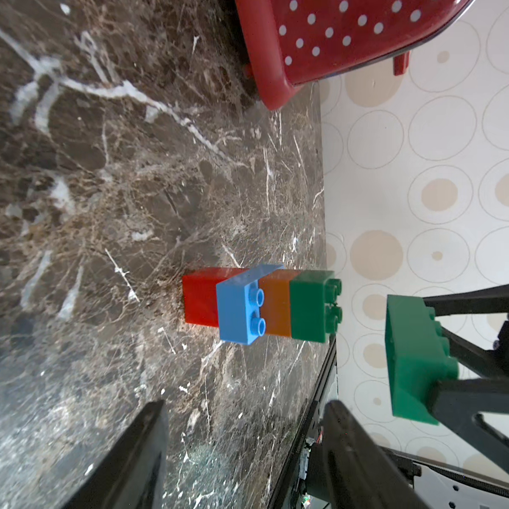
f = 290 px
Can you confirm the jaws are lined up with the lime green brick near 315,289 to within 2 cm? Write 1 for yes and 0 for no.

0

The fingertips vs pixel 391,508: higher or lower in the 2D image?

Higher.

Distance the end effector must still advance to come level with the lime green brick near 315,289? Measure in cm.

Around 6.7 cm.

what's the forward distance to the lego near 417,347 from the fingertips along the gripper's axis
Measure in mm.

Around 36 mm.

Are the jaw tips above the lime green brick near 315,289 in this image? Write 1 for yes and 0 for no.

0.

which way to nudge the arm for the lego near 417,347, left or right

Right.

